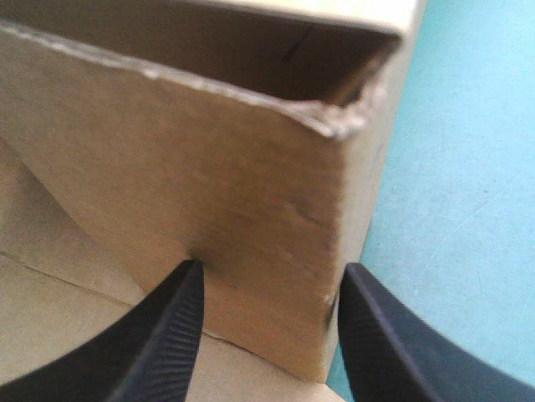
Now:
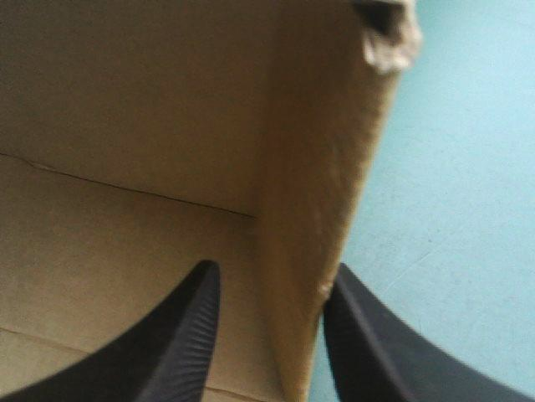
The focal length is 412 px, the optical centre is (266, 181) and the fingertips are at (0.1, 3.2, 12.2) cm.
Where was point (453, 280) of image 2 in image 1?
[513, 229]
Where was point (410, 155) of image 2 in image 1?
[458, 106]
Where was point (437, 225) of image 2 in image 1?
[492, 175]
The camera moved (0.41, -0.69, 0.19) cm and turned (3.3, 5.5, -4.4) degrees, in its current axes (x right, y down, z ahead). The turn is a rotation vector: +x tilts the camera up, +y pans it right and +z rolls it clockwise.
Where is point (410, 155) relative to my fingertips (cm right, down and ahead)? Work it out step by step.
Match in image 1: (458, 106)
Lens distortion: small, but the shift is too small to rely on once the turn is undone
Depth by eye ~ 30.0 cm
Right of the camera = (x - centre x) * depth / focal length = (410 - 266) * 30.0 / 412 = 10.5 cm
Down from the camera = (y - centre y) * depth / focal length = (155 - 181) * 30.0 / 412 = -1.9 cm
From the fingertips = (right, down, depth) - fingertips = (10.5, -1.9, 30.0) - (0.1, 3.2, 12.2) = (10.4, -5.1, 17.8) cm
Between the fingers? no
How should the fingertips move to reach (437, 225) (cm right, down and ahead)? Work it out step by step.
Match in image 1: (492, 175)
Lens distortion: small
With the camera's turn undone = (492, 175) rotated by (-3.3, -5.5, 4.4) degrees = (442, 214)
Disparity in y = 214 - 225 = -11 px
Pixels from centre = 214 - 181 = 33 px
Depth = (focal length * move down - pixels from centre * move ahead) / disparity = (412 * (-0.69) - 33 * 0.19) / (-11) = (-284.28 - 6.27) / (-11) = -290.55 / (-11) = 26.4 cm
Right of the camera = (x - centre x) * depth / focal length = (437 - 266) * 26.4 / 412 = 11.0 cm
Down from the camera = (y - centre y) * depth / focal length = (225 - 181) * 26.4 / 412 = 2.8 cm
From the fingertips = (right, down, depth) - fingertips = (11.0, 2.8, 26.4) - (0.1, 3.2, 12.2) = (10.9, -0.4, 14.2) cm
Between the fingers? no
